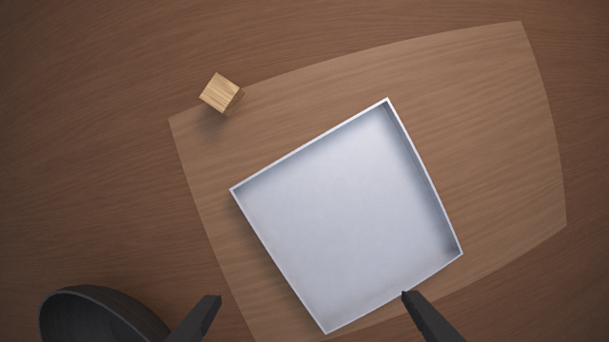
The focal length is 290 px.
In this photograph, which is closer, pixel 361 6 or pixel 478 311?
pixel 361 6

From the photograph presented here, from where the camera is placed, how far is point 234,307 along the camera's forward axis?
0.27 metres

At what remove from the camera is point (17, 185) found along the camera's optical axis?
25.8cm

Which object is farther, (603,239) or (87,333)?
(603,239)

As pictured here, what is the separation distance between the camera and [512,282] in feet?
0.90

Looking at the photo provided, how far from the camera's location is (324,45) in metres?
0.25

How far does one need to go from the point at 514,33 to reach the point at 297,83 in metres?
0.26

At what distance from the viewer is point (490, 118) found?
0.26 m

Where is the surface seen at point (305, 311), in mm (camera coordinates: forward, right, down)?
(270, 1, 140)

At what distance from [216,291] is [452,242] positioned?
0.24m

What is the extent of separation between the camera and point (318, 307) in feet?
0.87

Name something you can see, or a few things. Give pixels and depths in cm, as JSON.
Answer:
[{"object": "cube", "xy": [222, 94], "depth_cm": 22.9}, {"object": "tray", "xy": [350, 218], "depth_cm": 26.0}]

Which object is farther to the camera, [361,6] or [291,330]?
[291,330]

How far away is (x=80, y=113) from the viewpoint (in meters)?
0.25

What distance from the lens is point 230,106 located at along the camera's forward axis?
24.0cm

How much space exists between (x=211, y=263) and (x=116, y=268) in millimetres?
119

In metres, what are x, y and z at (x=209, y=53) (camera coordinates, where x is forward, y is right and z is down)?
(0.251, -0.089, -0.111)

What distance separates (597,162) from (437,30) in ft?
1.01
